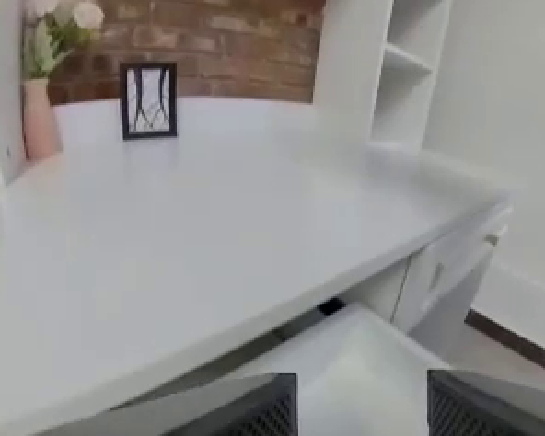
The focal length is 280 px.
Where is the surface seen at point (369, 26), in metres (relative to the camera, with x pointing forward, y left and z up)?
(0.608, -0.217, 0.500)

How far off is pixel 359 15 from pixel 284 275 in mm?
746

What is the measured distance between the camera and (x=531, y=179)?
28.13 inches

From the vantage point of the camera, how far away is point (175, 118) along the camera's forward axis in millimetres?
628

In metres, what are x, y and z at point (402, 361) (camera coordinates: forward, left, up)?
(0.249, -0.129, -0.155)

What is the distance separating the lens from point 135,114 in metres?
0.59

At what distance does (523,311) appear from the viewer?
0.71 m

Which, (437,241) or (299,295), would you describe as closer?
(299,295)

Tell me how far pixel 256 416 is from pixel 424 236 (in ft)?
0.75

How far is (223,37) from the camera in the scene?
71.5cm

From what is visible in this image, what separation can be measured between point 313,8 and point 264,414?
1.03 meters

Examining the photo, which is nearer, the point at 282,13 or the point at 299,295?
the point at 299,295

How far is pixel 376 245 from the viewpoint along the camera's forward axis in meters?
0.22

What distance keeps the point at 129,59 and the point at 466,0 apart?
47.40 inches

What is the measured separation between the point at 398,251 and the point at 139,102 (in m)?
0.61

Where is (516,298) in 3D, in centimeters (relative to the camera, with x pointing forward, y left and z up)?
(73.8, -88.0, -30.8)

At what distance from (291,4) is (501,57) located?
0.79 m

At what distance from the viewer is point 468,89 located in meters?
0.86

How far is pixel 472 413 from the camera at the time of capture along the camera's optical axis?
0.06m

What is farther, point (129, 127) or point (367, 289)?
point (129, 127)

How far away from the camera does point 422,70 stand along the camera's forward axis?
0.75m

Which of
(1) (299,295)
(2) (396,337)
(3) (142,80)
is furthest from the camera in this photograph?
(3) (142,80)

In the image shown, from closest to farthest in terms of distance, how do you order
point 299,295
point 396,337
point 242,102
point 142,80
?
point 299,295
point 396,337
point 142,80
point 242,102
